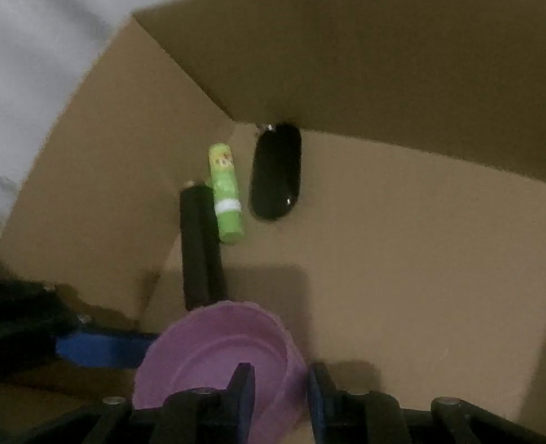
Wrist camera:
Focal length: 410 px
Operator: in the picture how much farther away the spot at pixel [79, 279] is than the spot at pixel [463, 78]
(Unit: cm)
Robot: 7.1
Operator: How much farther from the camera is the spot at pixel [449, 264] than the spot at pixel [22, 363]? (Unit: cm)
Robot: 3.1
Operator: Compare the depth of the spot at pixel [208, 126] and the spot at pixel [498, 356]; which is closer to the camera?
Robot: spot at pixel [498, 356]
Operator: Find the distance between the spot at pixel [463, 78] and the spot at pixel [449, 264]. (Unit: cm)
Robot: 8.3
